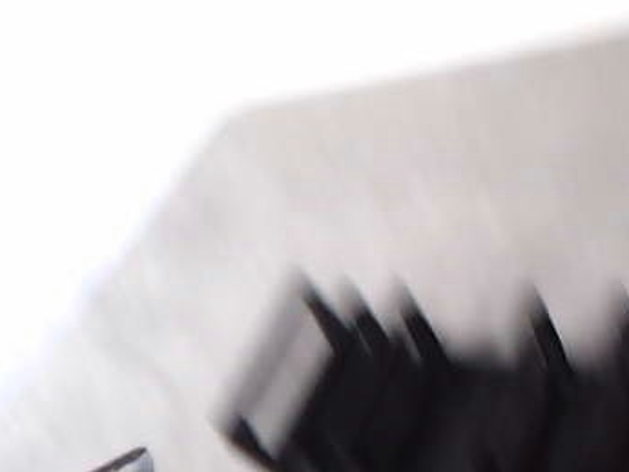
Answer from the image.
**Question:** What's the depth of the surface at (283, 110) in this frame?
**Answer:** It's 0.970 m away.

**Question:** How far do you reckon the plate rack seen at (549, 405) is from the surface at (226, 254)?
**Answer:** Best guess: 0.440 m.

**Question:** the depth at the plate rack seen at (549, 405)?
**Answer:** About 0.453 m from the camera.

**Question:** From the surface at (214, 155), how far is the surface at (569, 261)?
**Answer:** I'd say 0.539 m.

**Question:** Estimate depth: the surface at (267, 451).
**Answer:** About 0.536 m.

